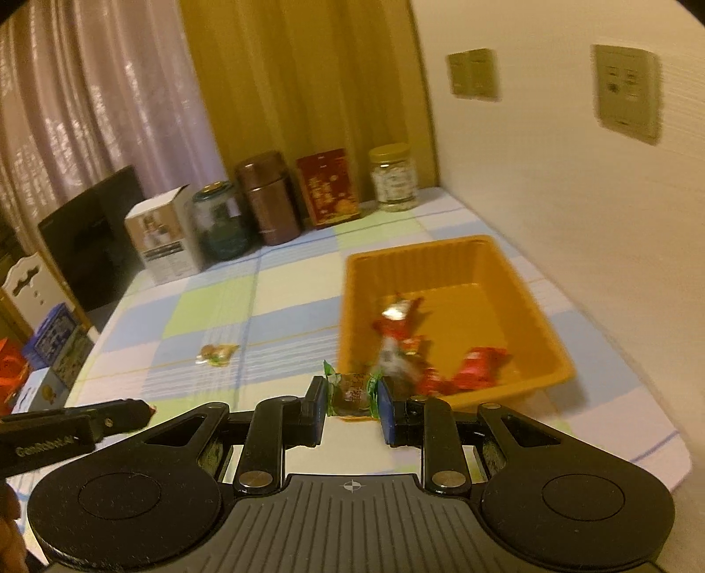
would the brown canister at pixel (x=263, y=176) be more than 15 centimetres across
no
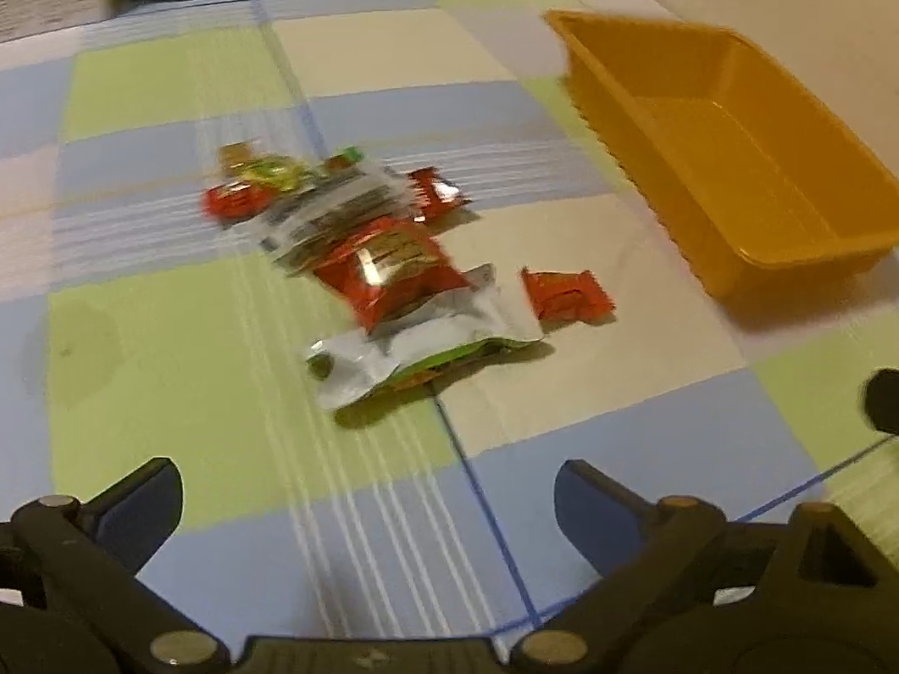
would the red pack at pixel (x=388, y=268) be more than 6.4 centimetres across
no
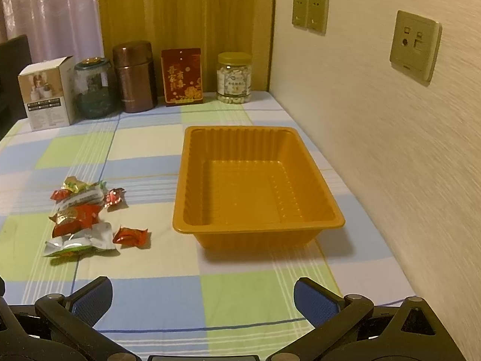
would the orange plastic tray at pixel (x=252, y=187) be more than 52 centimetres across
no
